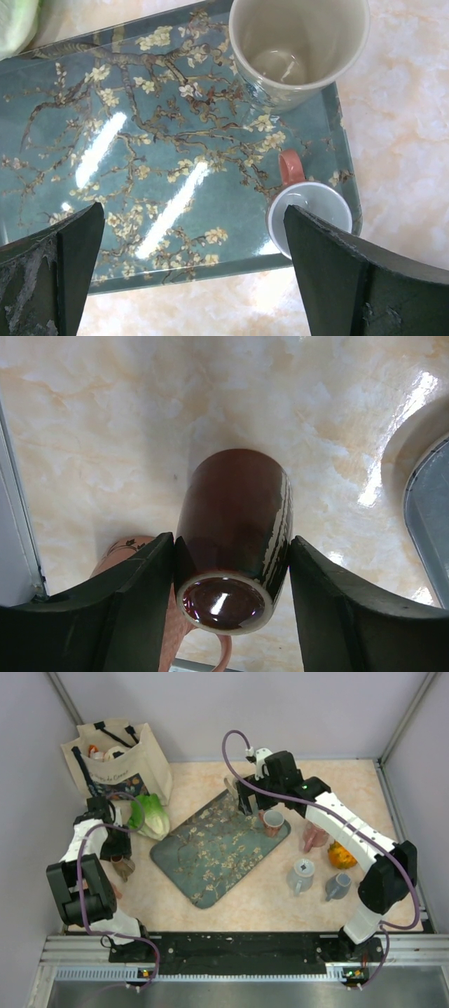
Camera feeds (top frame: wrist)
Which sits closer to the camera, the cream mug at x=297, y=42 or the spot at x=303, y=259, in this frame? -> spot at x=303, y=259
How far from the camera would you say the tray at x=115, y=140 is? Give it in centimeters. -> 35.7
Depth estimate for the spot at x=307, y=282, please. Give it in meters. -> 0.120
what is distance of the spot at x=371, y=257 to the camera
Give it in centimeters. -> 8.7
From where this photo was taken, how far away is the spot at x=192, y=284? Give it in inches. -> 14.1
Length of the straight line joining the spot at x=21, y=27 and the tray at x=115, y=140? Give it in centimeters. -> 16.1
